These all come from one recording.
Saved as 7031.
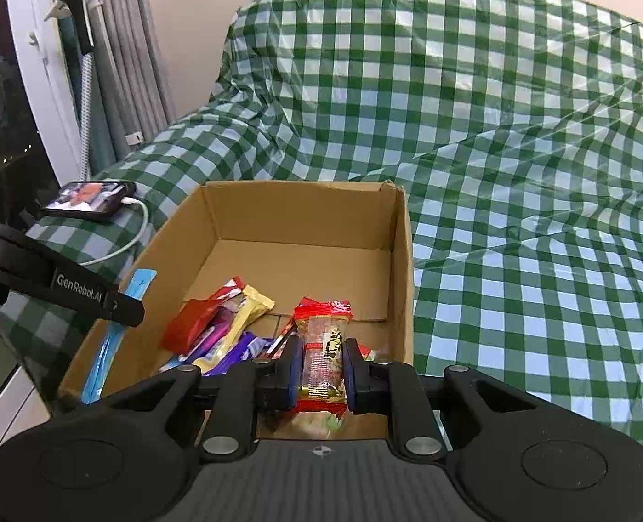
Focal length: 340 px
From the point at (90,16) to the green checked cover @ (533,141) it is 99 cm.
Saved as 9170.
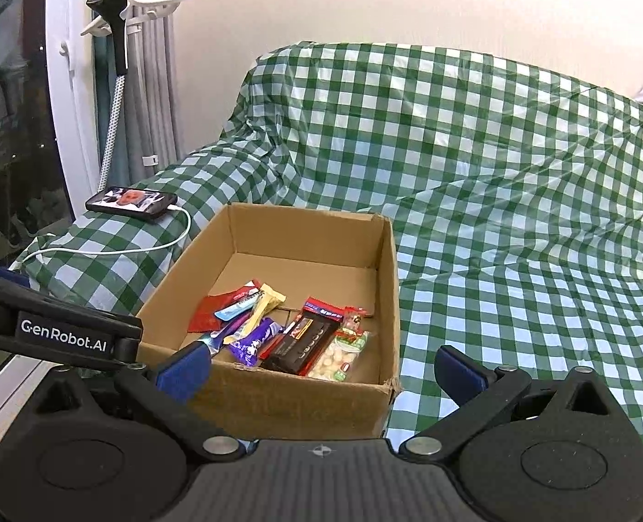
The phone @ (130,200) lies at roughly 49 cm from the camera.
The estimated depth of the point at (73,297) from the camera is 33 cm.
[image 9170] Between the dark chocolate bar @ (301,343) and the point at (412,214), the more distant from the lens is the point at (412,214).
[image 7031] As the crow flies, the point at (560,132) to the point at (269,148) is 56 cm.
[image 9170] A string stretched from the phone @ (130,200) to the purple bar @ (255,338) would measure 31 cm.
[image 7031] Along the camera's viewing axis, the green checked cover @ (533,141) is 50 cm out.
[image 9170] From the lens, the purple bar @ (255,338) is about 40 cm away.
